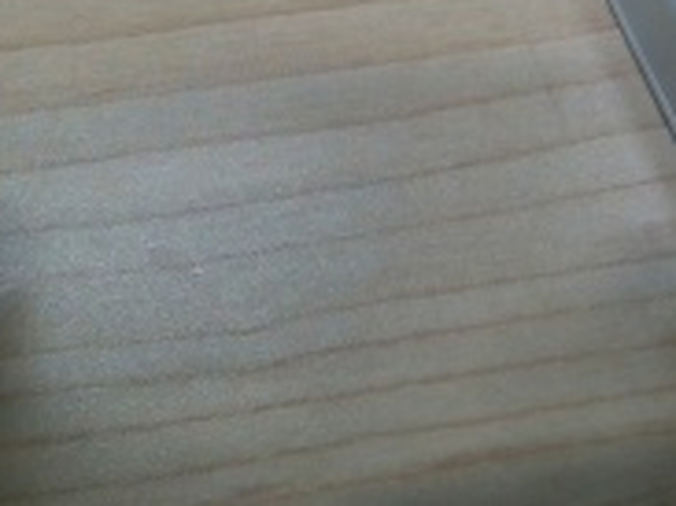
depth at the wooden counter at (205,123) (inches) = 4.4
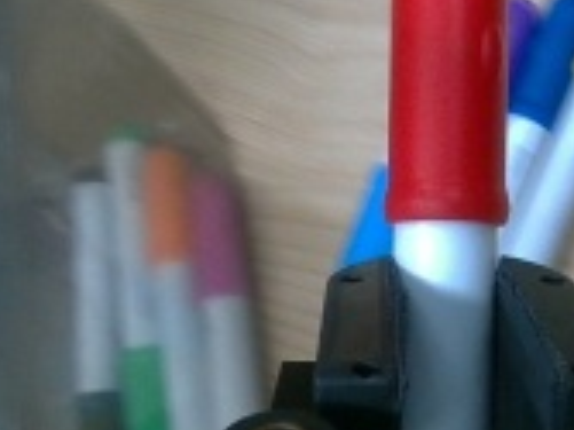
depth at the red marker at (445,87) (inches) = 3.7
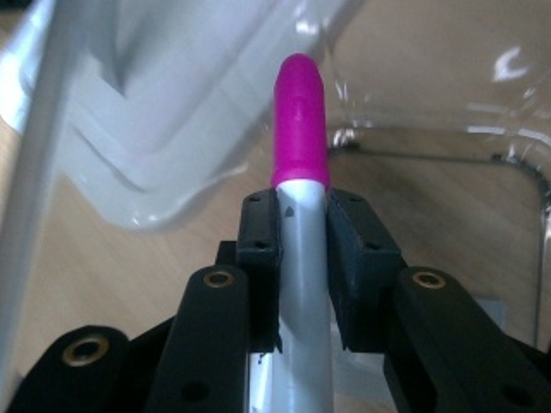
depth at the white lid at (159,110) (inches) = 8.0
